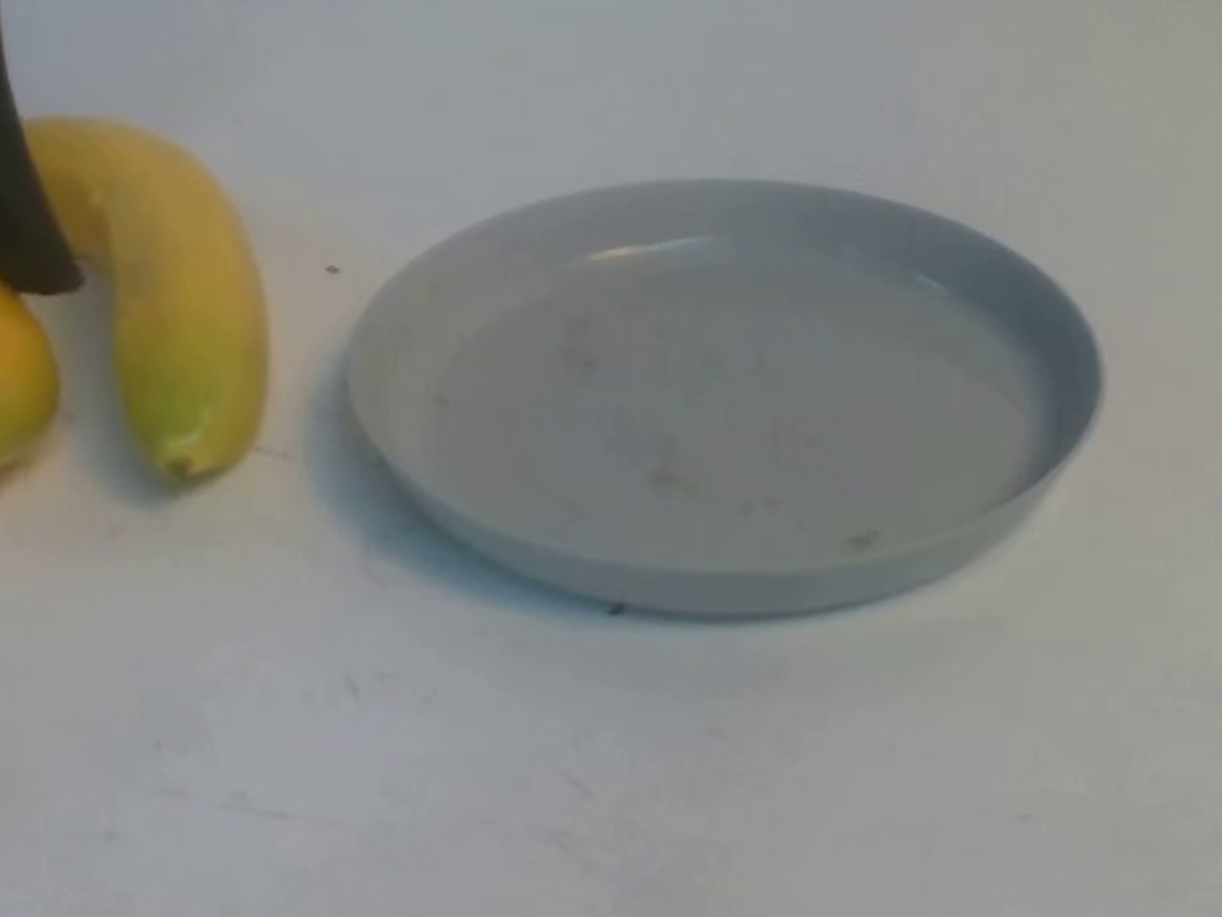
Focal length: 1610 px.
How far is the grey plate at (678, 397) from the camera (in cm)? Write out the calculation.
Actual size ≈ 18.8 cm
Opposite edges: (351, 398), (1095, 398)
Apparent size = 1095 - 351 = 744 px
Distance from the camera = focal length * actual size / apparent size = 1610 * 18.8 / 744 = 40.7 cm
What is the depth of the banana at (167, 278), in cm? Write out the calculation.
Actual size ≈ 3.7 cm
Opposite edges: (115, 298), (247, 250)
Apparent size = sqrt((247 - 115)^2 + (298 - 250)^2) = 140 px
Distance from the camera = focal length * actual size / apparent size = 1610 * 3.7 / 140 = 42.5 cm
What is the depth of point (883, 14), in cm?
66.9
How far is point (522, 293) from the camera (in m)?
0.459
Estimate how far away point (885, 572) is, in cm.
36.1
